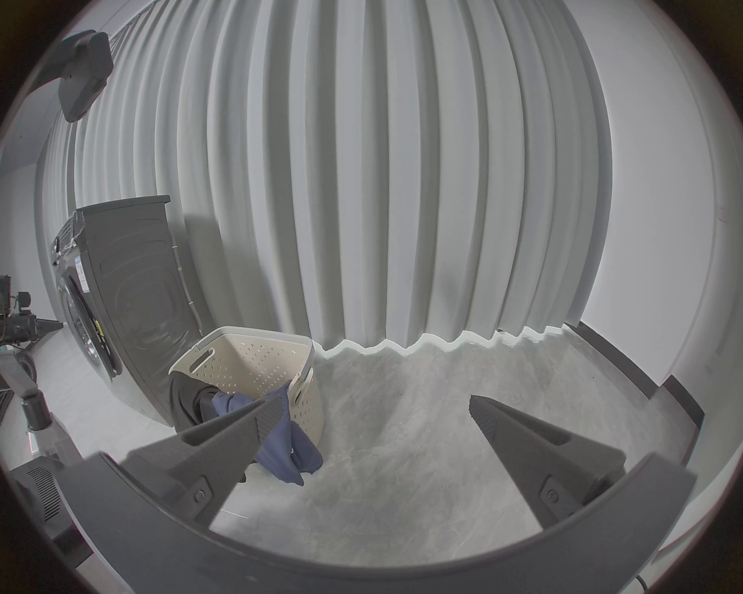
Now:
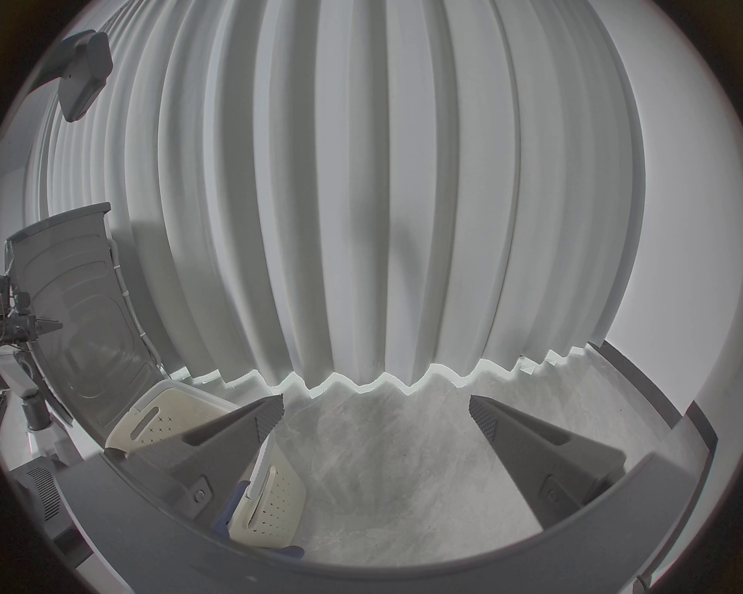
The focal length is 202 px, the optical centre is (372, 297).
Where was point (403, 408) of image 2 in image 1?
[400, 364]
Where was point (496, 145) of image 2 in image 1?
[465, 163]
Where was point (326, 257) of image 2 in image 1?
[343, 245]
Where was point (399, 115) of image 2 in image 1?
[395, 144]
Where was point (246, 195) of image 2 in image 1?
[286, 199]
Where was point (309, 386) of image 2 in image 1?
[325, 349]
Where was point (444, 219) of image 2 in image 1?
[427, 218]
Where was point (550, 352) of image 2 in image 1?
[526, 328]
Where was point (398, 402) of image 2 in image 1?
[396, 360]
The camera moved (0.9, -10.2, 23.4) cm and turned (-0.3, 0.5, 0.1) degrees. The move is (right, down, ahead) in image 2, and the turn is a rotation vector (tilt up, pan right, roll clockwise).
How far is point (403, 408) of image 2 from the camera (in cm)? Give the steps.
In image 1: (400, 364)
Lens distortion: too large to triangulate
Depth by eye ≈ 68.6 cm
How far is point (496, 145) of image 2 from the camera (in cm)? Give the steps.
In image 1: (465, 163)
Lens distortion: too large to triangulate
Depth by eye ≈ 42.2 cm
